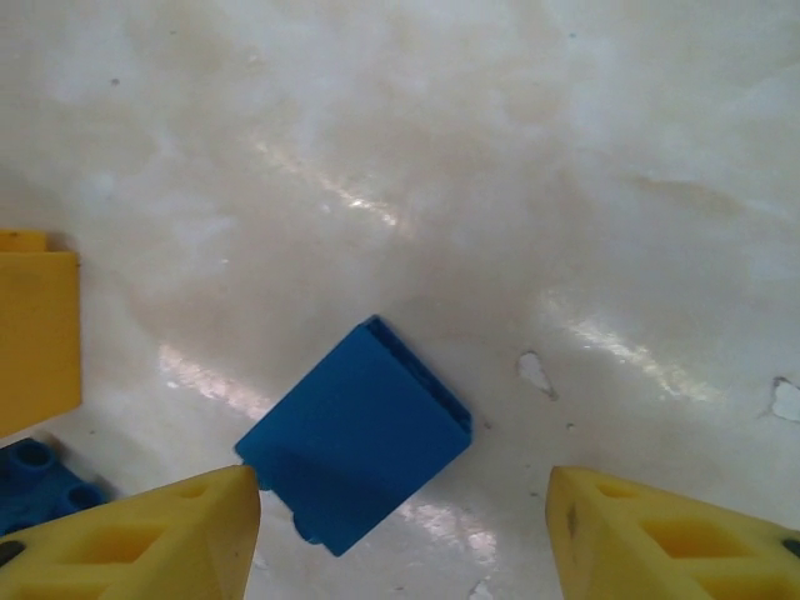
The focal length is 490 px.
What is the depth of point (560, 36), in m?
0.097
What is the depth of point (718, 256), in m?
0.098
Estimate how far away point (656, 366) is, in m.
0.102
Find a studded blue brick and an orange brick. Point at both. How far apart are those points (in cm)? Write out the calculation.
Studded blue brick: pixel (38, 481), depth ≈ 11.3 cm
Orange brick: pixel (35, 325), depth ≈ 10.5 cm
Difference in the image plane ≈ 3.7 cm
Depth difference = 11.3 - 10.5 = 0.8 cm
Distance = √(difference in the image plane² + depth difference²) = √(3.7² + 0.8²) = 3.8 cm
